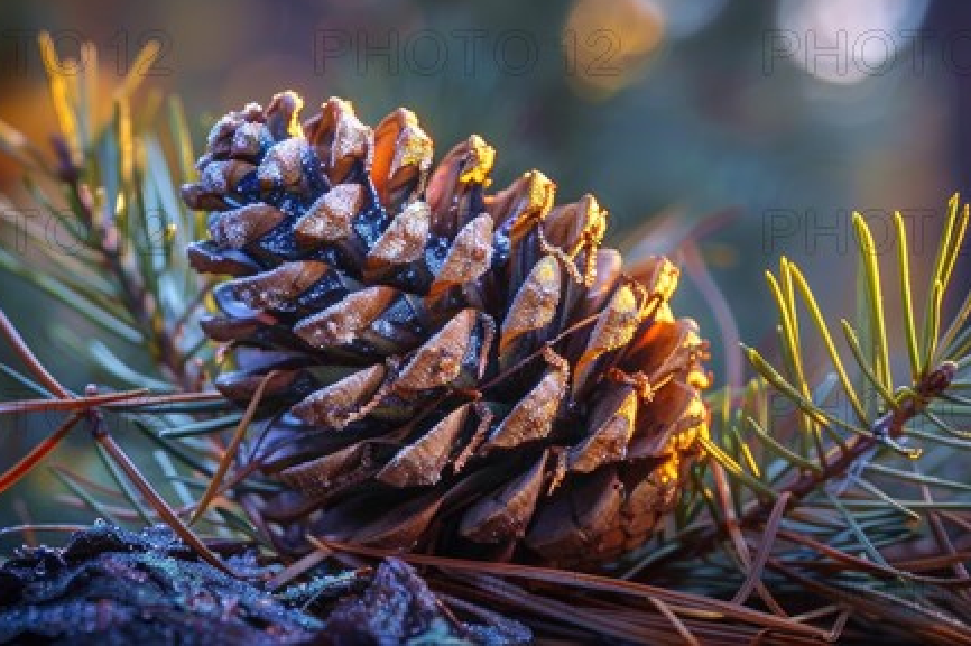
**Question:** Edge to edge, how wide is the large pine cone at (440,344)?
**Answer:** 6.2 cm

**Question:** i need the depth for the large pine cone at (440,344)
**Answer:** 20.4 cm

